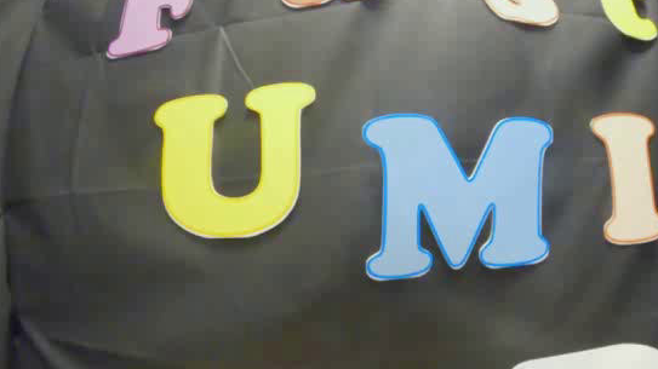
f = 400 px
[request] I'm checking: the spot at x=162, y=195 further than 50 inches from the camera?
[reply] nope
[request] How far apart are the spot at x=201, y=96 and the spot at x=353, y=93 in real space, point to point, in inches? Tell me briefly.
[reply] That's roughly 9.9 inches.
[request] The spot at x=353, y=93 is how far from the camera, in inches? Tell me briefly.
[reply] Somewhere near 22.8 inches.
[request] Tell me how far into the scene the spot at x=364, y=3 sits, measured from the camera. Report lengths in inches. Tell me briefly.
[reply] Estimated at 23.6 inches.
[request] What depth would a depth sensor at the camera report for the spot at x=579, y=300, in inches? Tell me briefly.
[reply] Roughly 19.3 inches.
